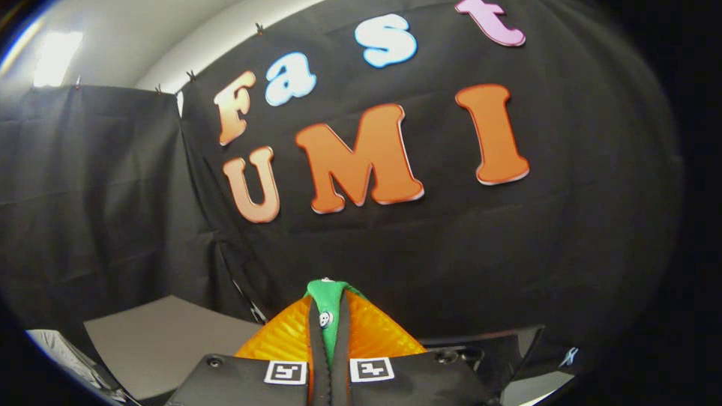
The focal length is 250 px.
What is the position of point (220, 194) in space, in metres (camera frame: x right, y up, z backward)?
(-0.687, 0.045, -1.071)

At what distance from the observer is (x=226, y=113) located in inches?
38.25

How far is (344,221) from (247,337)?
1.739 feet

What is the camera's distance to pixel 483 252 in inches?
25.22

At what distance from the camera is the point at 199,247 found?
1024 millimetres

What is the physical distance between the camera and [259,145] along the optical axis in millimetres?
900

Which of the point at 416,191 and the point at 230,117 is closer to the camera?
the point at 416,191

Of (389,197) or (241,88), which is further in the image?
(241,88)

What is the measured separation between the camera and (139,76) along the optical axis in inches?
62.82

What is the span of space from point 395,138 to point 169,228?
1.11m

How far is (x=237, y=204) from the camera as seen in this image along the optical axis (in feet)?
3.30

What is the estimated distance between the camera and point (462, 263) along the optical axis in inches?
26.24

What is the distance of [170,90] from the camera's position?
120.2 centimetres

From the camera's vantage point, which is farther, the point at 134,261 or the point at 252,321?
the point at 252,321

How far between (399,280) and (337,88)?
2.479 ft

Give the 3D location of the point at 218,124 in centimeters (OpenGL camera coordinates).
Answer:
(-68.5, 44.1, -99.8)

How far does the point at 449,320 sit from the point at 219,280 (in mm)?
1096
